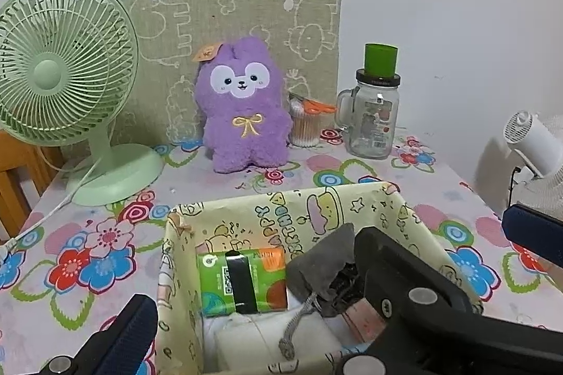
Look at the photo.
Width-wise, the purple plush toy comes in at 12.1 cm.
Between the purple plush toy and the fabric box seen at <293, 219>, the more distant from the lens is the purple plush toy.
